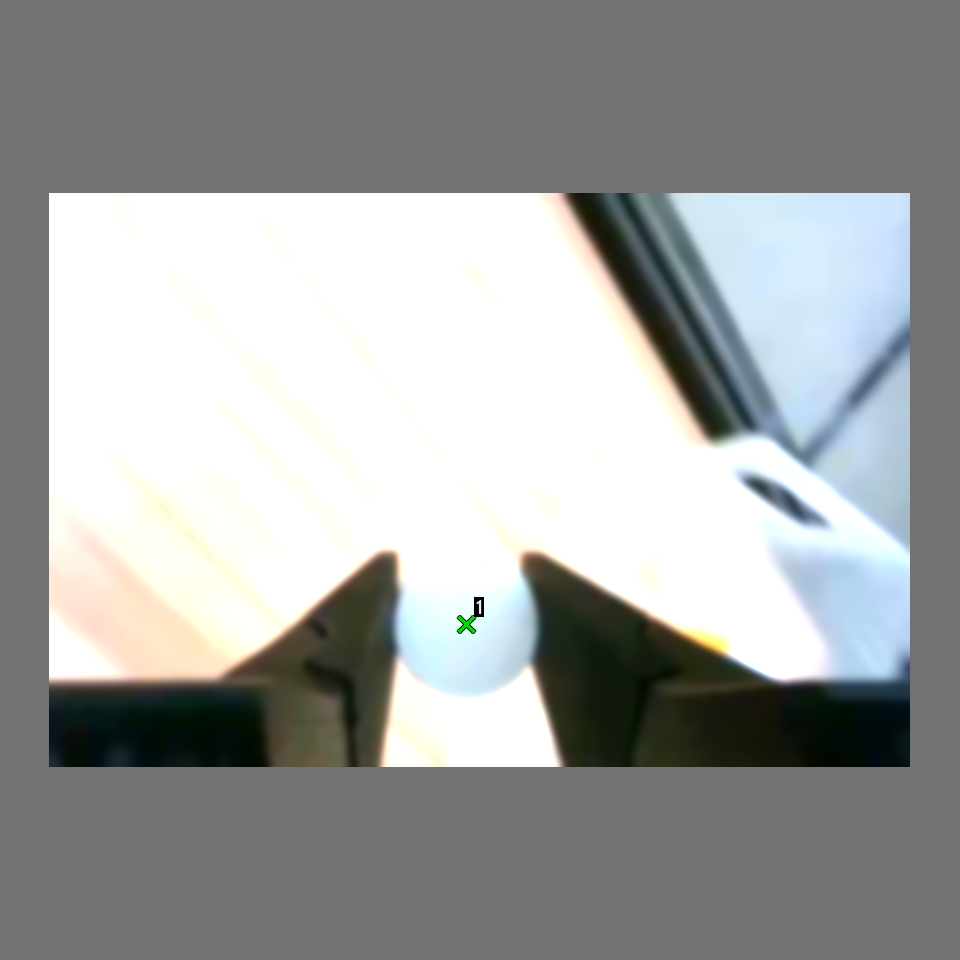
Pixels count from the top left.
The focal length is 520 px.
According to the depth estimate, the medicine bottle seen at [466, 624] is 9.2 cm from the camera.
